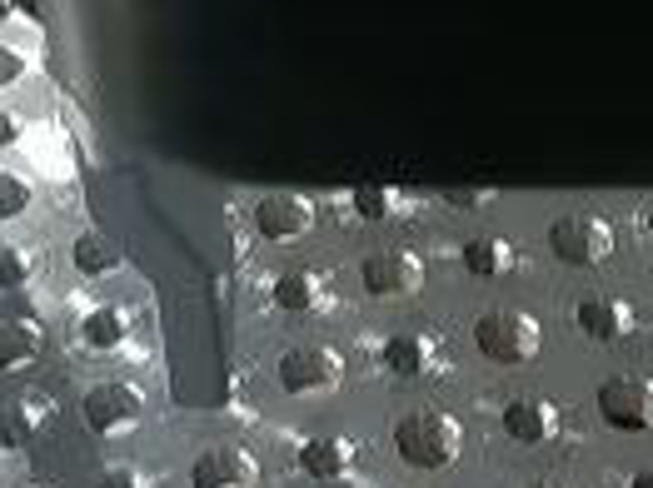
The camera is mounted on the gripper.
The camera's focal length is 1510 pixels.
The distance from the camera to the point at [266, 266] is 8.8 inches.
Measured in 3D, the distance from the point at [486, 216] to the point at [311, 331] is 1.3 inches.
The camera is separated from the point at [605, 400] by 8.2 inches.
Looking through the camera, the point at [32, 465] is about 8.2 inches away.
The Euclidean distance from the point at [605, 400] to the point at [32, 465] measures 3.1 inches.
